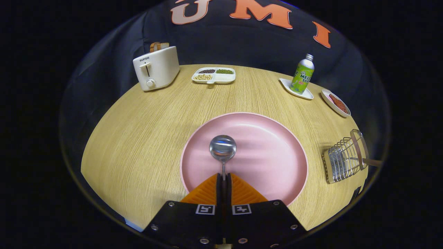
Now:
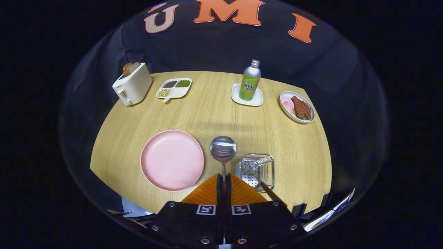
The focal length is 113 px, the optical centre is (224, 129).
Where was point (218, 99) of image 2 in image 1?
[273, 89]
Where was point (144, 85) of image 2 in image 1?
[174, 68]
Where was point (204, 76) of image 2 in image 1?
[242, 69]
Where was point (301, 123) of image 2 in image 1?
[344, 117]
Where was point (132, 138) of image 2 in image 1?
[153, 130]
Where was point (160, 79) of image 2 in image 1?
[189, 68]
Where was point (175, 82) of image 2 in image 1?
[214, 70]
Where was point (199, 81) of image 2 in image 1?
[241, 72]
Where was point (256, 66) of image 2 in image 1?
[311, 59]
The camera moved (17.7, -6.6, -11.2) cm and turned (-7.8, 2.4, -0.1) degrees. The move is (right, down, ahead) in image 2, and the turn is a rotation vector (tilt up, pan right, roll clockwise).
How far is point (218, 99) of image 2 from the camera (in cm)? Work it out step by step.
Same point in image 1: (273, 89)
Lens distortion: too large to triangulate
Estimated depth: about 43.7 cm
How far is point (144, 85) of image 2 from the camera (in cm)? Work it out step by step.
Same point in image 1: (174, 68)
Lens distortion: too large to triangulate
Estimated depth: about 40.3 cm
